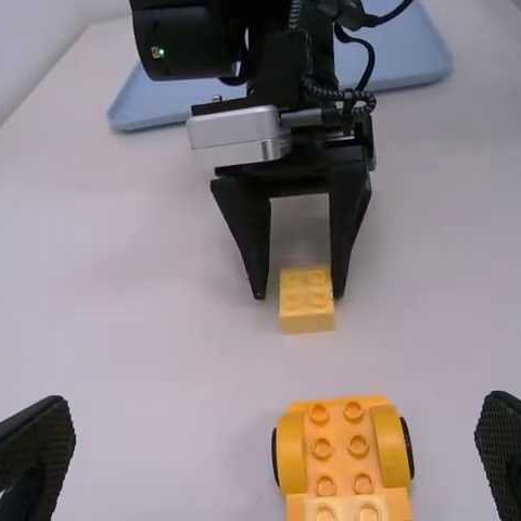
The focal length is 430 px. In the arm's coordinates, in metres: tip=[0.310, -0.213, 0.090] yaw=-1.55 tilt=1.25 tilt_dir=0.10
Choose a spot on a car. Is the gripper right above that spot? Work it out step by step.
Car: pixel (341, 456)
Where the gripper would land: below the image
Gap right in the image ≈ 0.003 m
Gap up in the image ≈ 0.030 m
Image right, in the arm's axes = (cos(yaw), sin(yaw)) = (cos(-1.55), sin(-1.55)) = (0.021, -1.000)
Image up, in the arm's axes = (-sin(yaw), cos(yaw)) = (1.000, 0.021)
Move = gap right × image right + gap up × image up = 0.003 × (0.021, -1.000) + 0.030 × (1.000, 0.021) = (0.030, -0.002) m
Goal = tip + move = (0.310, -0.213) + (0.030, -0.002) = (0.340, -0.215) m
Length of the move = √(0.030² + (-0.002)²) = 0.030 m
Lined up (within 0.02 m)? 0.030 ≥ 0.02, so no
